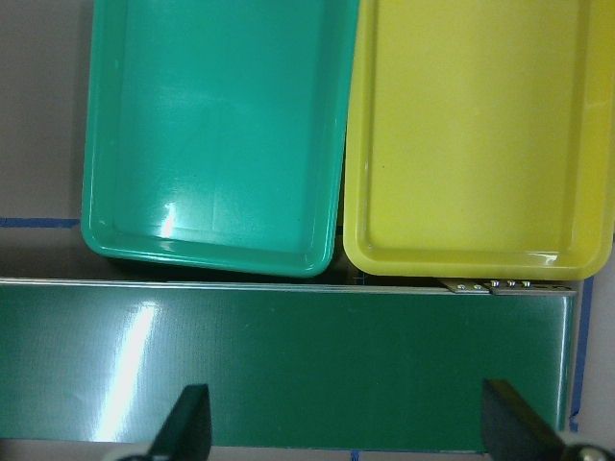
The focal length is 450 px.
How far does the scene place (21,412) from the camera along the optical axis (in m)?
0.420

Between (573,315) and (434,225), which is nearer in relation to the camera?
(573,315)

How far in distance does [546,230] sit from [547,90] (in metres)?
0.142

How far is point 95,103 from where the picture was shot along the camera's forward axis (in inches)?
17.02

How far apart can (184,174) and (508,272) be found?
0.339 meters

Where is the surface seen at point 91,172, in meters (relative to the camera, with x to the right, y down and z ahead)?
(-0.214, -0.057, 0.438)

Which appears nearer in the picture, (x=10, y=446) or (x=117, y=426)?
(x=117, y=426)

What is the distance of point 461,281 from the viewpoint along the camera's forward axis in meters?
0.435

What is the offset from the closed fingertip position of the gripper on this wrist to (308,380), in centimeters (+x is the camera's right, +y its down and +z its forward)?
(-1.2, 8.1, 25.2)

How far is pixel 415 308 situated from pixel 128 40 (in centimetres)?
38.3

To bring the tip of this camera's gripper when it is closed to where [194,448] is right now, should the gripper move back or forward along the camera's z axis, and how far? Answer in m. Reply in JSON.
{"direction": "back", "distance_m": 0.033}

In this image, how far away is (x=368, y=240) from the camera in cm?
46.6

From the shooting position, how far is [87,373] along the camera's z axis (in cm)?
41.6

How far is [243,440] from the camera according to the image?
1.373 ft

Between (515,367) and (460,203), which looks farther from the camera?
(460,203)

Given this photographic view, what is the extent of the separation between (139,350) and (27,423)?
0.437 feet

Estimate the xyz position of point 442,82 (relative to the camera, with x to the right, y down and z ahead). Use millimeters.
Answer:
(134, -150, 450)

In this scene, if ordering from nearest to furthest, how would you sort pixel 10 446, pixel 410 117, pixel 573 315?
1. pixel 573 315
2. pixel 410 117
3. pixel 10 446

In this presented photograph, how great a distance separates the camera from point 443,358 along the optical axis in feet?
1.340

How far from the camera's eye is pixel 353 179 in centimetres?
43.3

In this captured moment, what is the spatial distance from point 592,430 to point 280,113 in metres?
0.480

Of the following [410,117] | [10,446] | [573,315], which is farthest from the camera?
[10,446]

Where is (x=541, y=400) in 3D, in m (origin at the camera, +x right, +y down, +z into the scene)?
(0.214, 0.158, 0.412)

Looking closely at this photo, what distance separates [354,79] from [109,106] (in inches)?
9.56

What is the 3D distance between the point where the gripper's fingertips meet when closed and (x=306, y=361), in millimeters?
259

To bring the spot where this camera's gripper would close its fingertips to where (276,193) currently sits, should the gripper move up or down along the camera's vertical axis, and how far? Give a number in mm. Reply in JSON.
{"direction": "up", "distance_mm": 96}

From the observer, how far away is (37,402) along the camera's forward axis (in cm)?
41.9
